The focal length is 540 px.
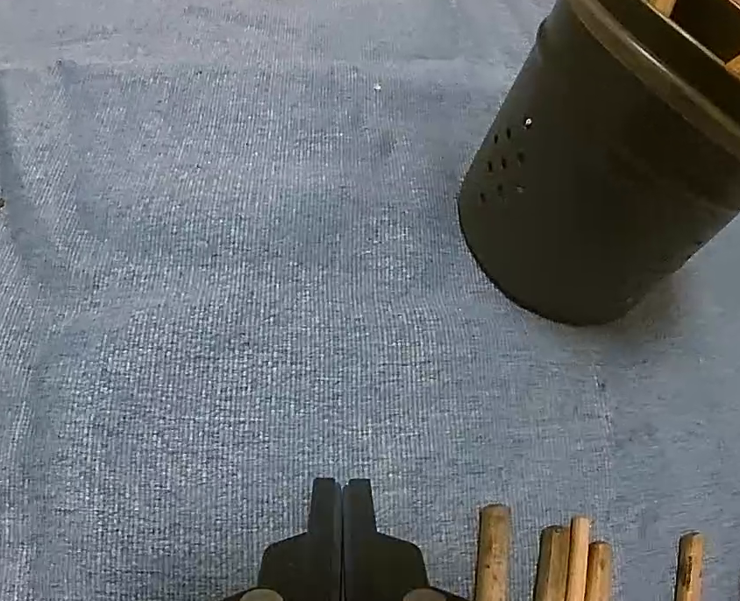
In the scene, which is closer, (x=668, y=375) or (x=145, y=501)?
(x=145, y=501)

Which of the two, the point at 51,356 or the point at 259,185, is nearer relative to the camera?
the point at 51,356

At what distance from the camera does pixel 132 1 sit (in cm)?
20.8

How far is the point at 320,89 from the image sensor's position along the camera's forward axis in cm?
19.6

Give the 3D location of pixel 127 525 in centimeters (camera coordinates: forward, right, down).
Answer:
(10.9, -5.7, 5.2)

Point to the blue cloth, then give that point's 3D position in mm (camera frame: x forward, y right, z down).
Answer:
(169,208), at (155, -60, -29)

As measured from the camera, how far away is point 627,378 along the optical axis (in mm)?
162

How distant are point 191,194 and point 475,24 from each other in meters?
0.181

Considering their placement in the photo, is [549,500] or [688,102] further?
[549,500]

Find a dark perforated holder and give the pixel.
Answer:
(635,140)

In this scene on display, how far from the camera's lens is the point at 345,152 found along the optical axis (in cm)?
18.1

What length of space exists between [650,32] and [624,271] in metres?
0.073

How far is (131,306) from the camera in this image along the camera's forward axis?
13.7 cm

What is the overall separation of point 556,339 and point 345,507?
89mm

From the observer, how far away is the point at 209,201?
15.9 cm

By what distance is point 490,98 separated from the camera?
218mm

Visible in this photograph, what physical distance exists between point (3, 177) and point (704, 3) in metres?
0.237

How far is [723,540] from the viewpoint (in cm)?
14.1

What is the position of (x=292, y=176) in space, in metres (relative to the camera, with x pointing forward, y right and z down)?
(0.171, -0.025, -0.040)
